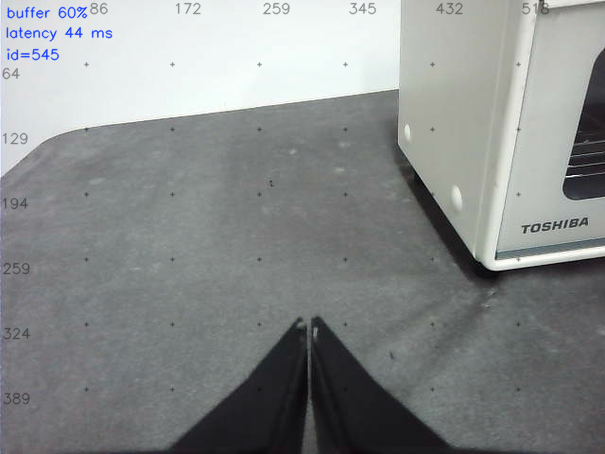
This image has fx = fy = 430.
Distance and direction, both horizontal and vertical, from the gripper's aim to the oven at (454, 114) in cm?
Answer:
Right: 9.4 cm; up: 4.2 cm
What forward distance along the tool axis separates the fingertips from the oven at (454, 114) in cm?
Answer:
About 17.4 cm
